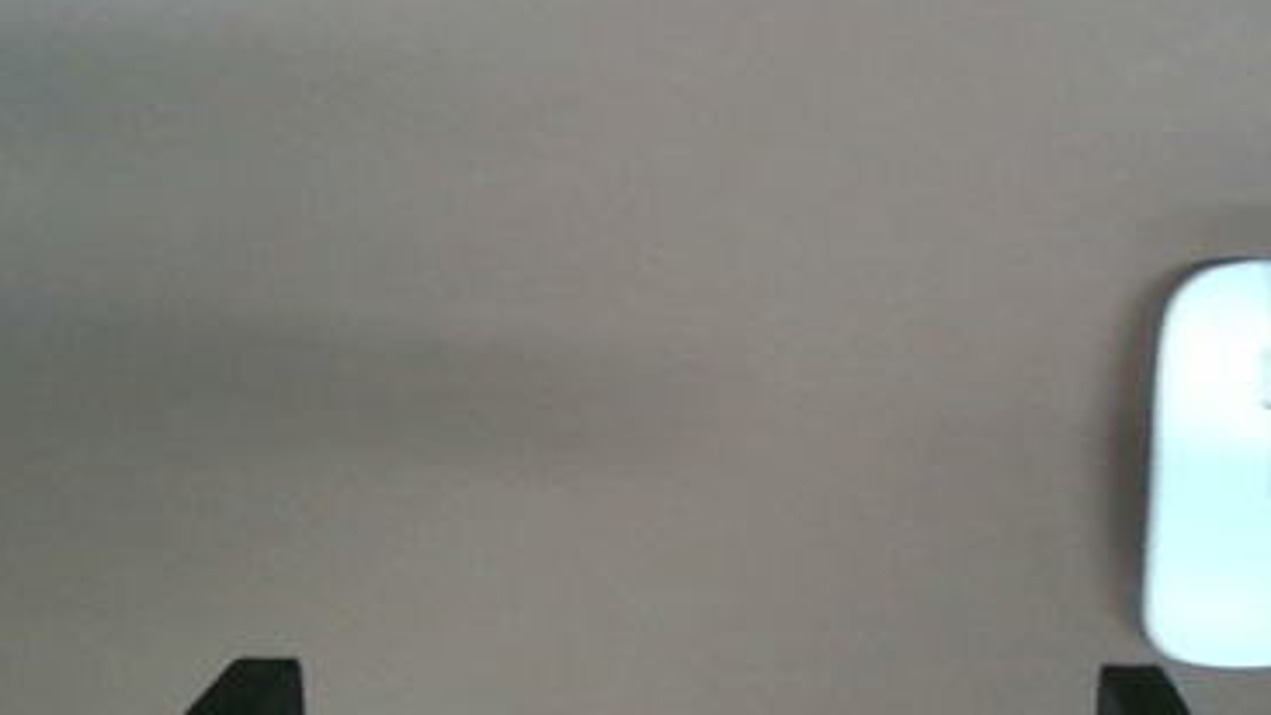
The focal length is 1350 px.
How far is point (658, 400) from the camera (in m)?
0.361
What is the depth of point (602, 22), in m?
0.341
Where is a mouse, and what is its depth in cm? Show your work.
Pixel: (1269, 459)
Endpoints: (1267, 262), (1267, 668)
Span in the image = 668 - 262 = 406 px
Actual span ~ 10.7 cm
Depth = focal length * actual span / span in the image = 1350 * 10.7 / 406 = 35.6 cm
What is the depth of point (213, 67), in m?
0.348
